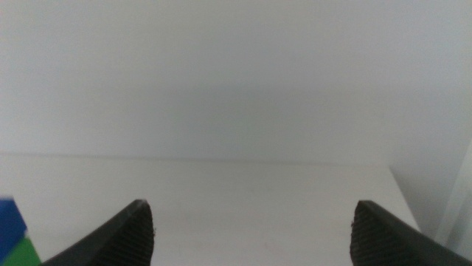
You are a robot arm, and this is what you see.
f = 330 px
The sideways correction needed to align the end effector with the blue cube at pixel [10, 225] is 9.5 in left.
Along the gripper's pointing direction, the blue cube at pixel [10, 225] lies ahead of the fingertips by 7.5 in.
Judging by the wrist camera, the tool tip reaches alignment with the blue cube at pixel [10, 225] by moving down.
